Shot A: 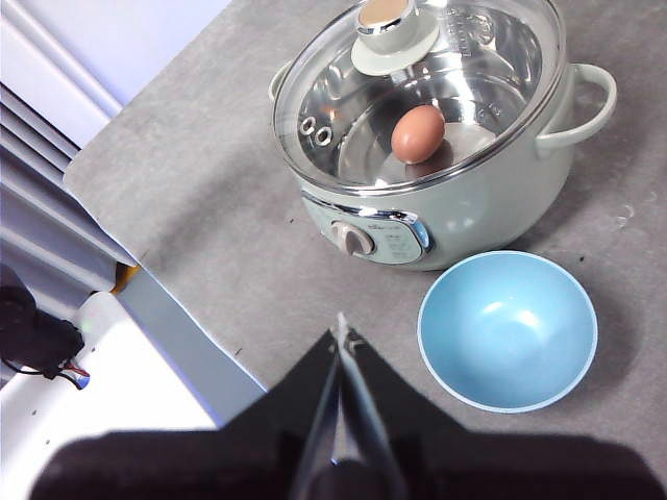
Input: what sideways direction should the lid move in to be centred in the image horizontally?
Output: left
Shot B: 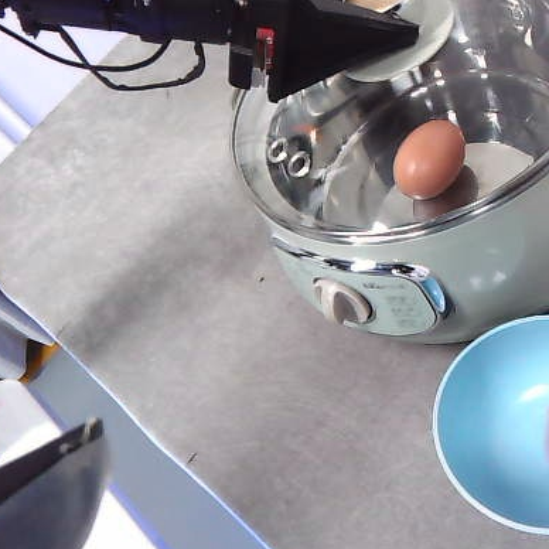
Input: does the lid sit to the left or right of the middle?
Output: right
